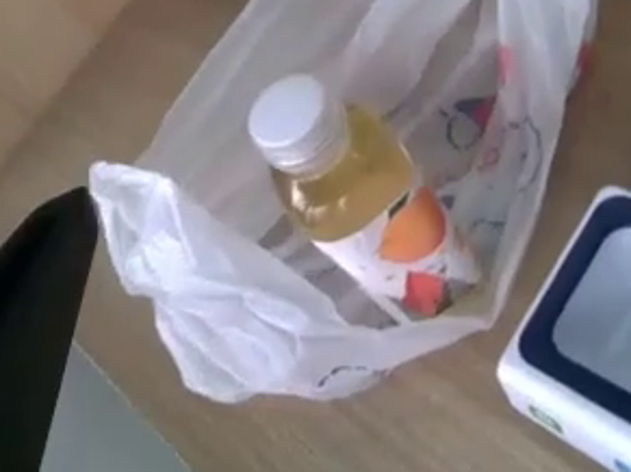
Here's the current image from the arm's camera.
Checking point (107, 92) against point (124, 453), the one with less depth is point (107, 92).
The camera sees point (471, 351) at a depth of 16.1 inches.
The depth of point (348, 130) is 12.5 inches.
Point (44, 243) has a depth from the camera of 4.3 inches.
